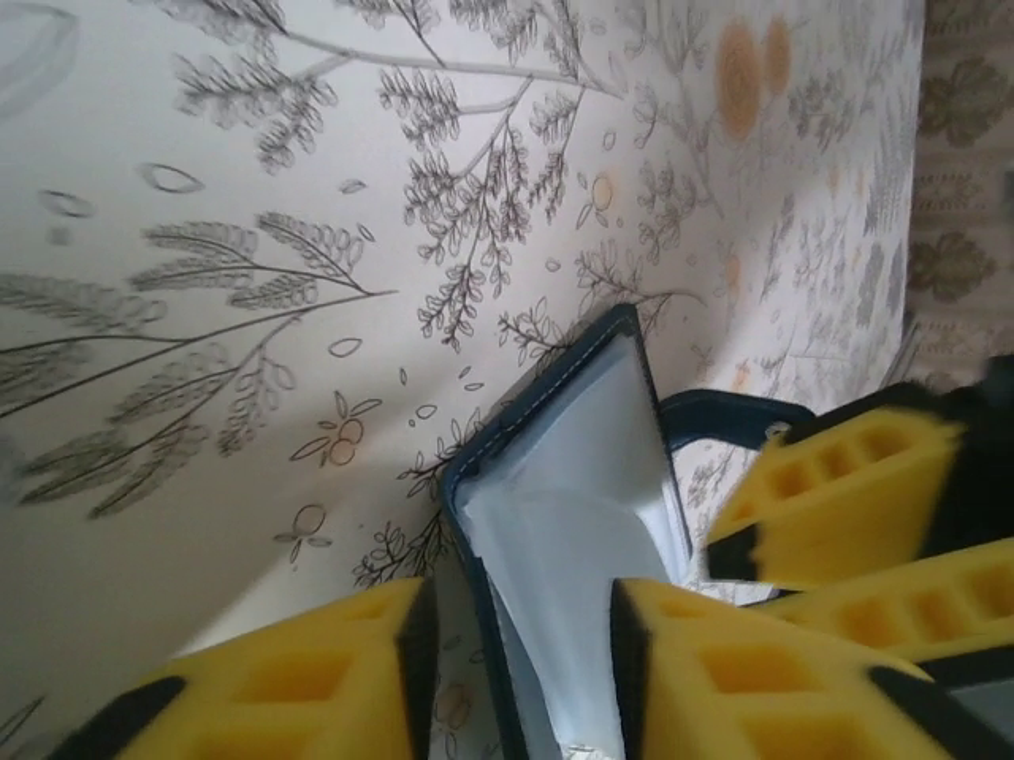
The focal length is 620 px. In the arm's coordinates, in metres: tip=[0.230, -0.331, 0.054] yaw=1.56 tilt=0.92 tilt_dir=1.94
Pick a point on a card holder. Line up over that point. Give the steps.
Card holder: at (561, 494)
Spot straight below the gripper: (370, 543)
Gap right in the picture ≈ 0.057 m
Gap up in the picture ≈ -0.004 m
Picture right, in the arm's axes = (cos(yaw), sin(yaw)) = (cos(1.56), sin(1.56)) = (0.011, 1.000)
Picture up, in the arm's axes = (-sin(yaw), cos(yaw)) = (-1.000, 0.011)
Move = gap right × picture right + gap up × picture up = 0.057 × (0.011, 1.000) + (-0.004) × (-1.000, 0.011) = (0.005, 0.057) m
New position = tip + move = (0.230, -0.331) + (0.005, 0.057) = (0.235, -0.274) m
Length of the move = √(0.005² + 0.057²) = 0.057 m
Already lined up (within 0.02 m)? 0.057 ≥ 0.02, so no
